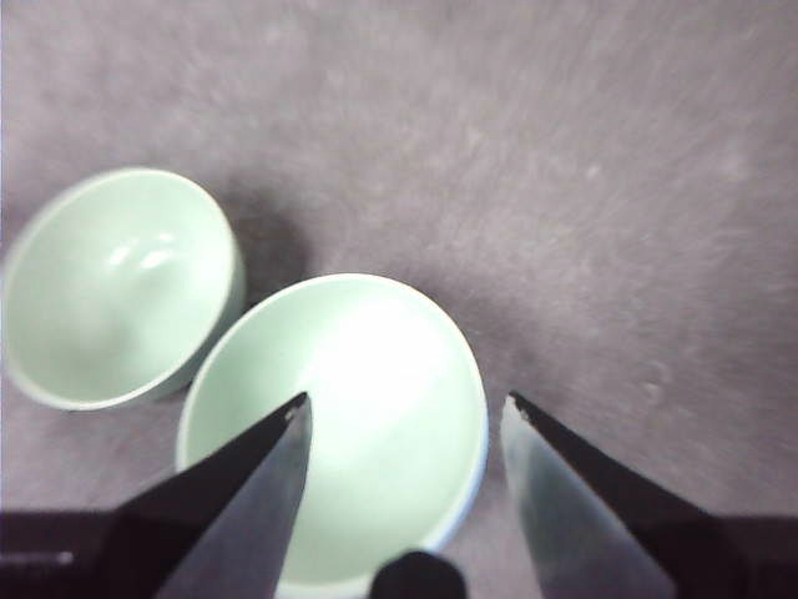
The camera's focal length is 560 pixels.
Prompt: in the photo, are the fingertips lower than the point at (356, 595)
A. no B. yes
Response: A

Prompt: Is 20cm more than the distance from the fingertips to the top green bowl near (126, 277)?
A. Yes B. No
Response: B

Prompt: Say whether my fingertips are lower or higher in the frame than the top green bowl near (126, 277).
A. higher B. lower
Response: B

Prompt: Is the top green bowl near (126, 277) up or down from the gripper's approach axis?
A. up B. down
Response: B

